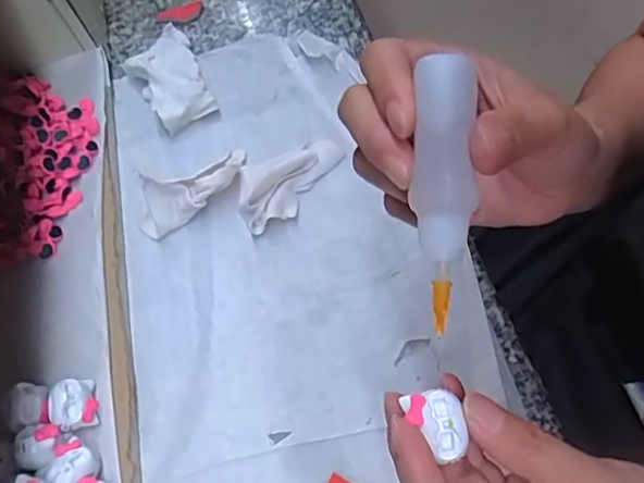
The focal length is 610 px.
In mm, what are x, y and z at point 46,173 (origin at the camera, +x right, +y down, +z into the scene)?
(-178, -44, 400)

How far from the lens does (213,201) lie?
392 millimetres

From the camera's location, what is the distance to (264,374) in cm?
33.6

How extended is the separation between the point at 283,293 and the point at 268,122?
13.5 centimetres

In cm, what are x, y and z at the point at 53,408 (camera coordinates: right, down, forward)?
(-13.5, 8.4, 31.2)

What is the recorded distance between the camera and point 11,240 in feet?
1.256

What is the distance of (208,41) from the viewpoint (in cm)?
49.0

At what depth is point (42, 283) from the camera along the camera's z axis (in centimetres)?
37.6

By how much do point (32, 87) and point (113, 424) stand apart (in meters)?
0.258

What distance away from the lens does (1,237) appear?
1.259 feet

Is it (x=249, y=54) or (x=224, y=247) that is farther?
(x=249, y=54)

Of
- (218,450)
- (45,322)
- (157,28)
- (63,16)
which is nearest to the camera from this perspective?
(218,450)

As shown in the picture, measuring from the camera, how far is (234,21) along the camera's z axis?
500 mm

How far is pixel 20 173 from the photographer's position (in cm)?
39.7

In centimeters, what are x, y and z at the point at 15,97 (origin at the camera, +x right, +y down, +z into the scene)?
(-21.4, -10.1, 43.3)

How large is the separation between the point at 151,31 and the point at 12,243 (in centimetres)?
22.0

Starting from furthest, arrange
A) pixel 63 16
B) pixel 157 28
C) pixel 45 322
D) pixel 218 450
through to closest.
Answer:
pixel 157 28 > pixel 63 16 > pixel 45 322 > pixel 218 450

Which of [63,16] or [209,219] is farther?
[63,16]

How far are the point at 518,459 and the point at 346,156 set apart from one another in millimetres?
240

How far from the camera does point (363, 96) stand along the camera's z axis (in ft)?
0.740

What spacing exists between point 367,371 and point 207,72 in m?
0.268

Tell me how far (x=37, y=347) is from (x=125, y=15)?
298 millimetres

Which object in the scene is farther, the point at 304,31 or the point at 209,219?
the point at 304,31
